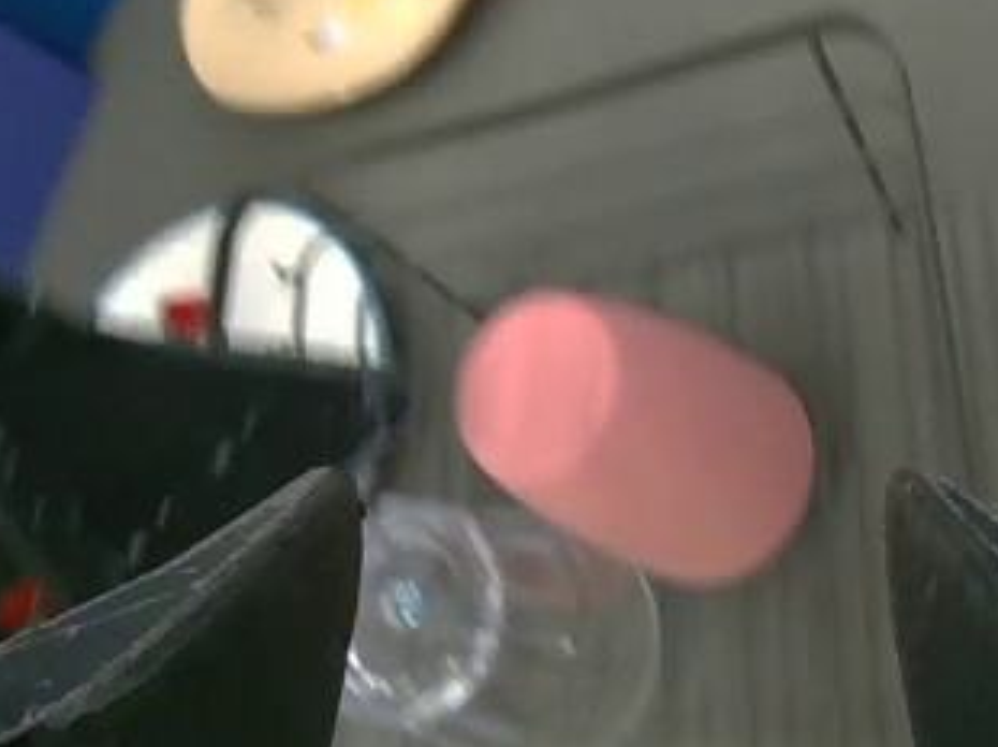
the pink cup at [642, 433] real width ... 6.9 cm
